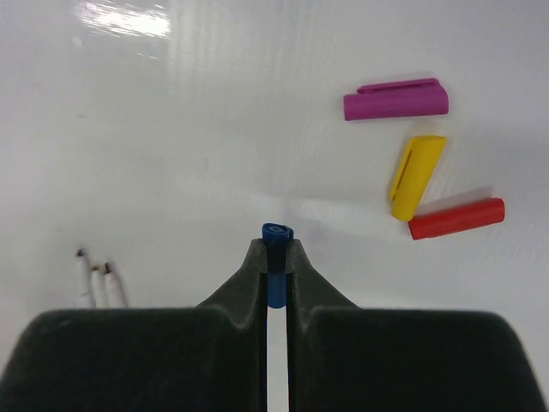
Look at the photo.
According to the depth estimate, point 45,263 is 21 centimeters from the camera.
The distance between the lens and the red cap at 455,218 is 16 centimeters.
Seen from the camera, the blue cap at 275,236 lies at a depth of 14 centimeters.
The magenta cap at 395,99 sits 14 centimeters from the camera.
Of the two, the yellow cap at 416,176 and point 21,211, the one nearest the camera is the yellow cap at 416,176.
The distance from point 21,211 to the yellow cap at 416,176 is 22 centimeters.
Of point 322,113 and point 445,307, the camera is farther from point 445,307.
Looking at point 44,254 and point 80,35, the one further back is point 44,254.
